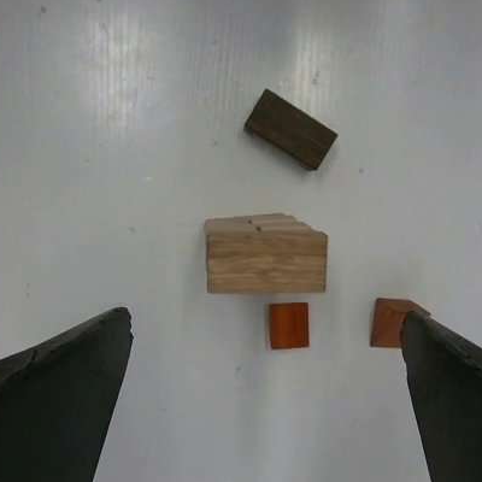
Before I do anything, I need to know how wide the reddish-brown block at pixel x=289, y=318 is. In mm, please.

approx. 30mm

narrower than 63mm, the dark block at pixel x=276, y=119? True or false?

true

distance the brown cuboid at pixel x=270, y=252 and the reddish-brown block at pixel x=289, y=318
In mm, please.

approx. 137mm

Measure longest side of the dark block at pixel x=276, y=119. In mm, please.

approx. 58mm

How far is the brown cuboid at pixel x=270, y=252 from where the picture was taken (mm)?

approx. 235mm

